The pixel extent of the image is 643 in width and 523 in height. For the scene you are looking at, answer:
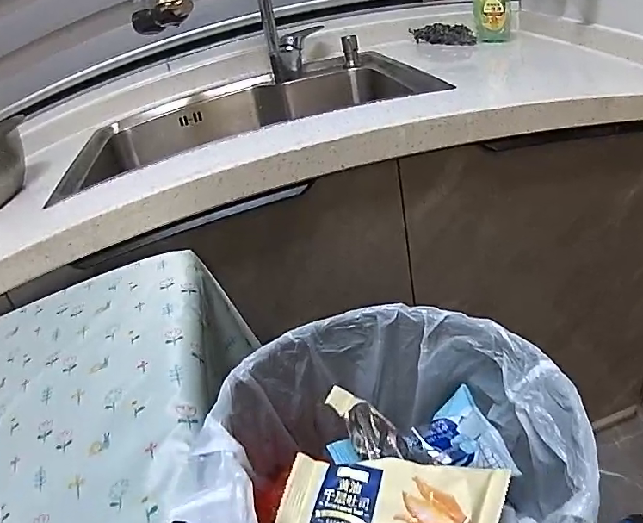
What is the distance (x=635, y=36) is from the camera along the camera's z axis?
76.4cm

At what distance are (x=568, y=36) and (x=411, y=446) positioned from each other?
3.187ft

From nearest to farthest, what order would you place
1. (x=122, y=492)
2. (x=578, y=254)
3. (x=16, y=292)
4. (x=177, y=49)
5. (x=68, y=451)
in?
(x=122, y=492) → (x=68, y=451) → (x=16, y=292) → (x=578, y=254) → (x=177, y=49)

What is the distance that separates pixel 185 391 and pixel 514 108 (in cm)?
49.4

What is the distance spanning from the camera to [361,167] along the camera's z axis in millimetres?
626

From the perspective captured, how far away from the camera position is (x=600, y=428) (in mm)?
1042

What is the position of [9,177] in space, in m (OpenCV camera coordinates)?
(-0.505, -0.162, 0.753)

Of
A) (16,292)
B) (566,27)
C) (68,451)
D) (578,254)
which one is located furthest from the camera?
(566,27)

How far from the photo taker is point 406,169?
0.638 m

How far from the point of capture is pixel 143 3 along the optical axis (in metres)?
0.746

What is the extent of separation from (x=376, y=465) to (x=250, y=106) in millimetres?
854

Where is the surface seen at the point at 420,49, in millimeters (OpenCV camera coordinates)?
(177, -428, 994)

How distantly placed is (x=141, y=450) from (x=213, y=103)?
816 millimetres

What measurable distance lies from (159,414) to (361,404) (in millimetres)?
147

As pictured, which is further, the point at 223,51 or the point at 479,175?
the point at 223,51

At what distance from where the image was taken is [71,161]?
837 mm

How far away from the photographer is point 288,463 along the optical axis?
15.48 inches

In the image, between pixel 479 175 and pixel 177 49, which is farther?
pixel 177 49

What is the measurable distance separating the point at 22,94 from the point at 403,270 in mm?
929

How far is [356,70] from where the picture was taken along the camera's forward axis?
0.984 meters

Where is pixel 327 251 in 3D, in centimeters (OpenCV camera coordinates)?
(0.7, -1.3, 67.2)

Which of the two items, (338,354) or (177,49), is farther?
(177,49)

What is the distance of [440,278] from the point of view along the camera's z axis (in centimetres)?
73.0
